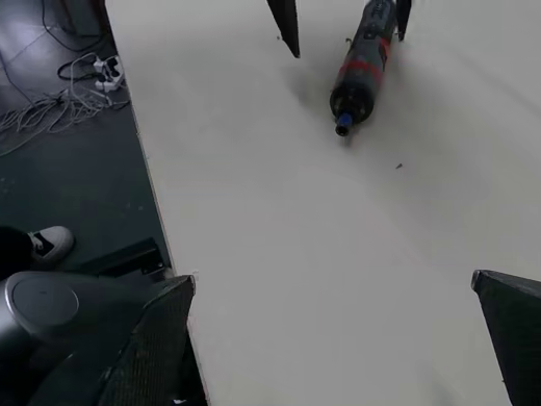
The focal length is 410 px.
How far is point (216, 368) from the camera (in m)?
0.20
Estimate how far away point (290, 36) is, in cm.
28.3
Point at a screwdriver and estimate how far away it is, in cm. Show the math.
Location: (363, 65)
Endpoints: (345, 55), (384, 71)
Apparent size = √((384 - 345)² + (71 - 55)²) = 42 px
Actual size ≈ 3.2 cm
Depth = focal length × actual size / apparent size = 410 × 3.2 / 42 = 31.2 cm
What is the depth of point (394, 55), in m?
0.35
